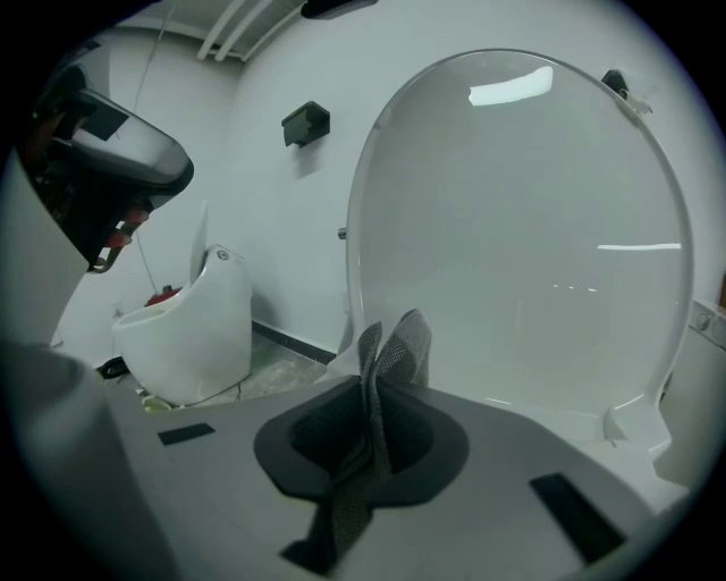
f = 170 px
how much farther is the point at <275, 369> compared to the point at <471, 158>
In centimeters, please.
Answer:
Approx. 71.3 cm
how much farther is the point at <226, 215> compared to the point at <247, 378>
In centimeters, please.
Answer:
Approx. 33.3 cm
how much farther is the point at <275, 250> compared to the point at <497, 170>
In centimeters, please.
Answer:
Approx. 71.7 cm
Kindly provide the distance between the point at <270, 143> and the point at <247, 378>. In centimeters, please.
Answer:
Approx. 127.2 cm
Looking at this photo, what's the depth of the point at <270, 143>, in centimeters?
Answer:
Approx. 69.7 cm
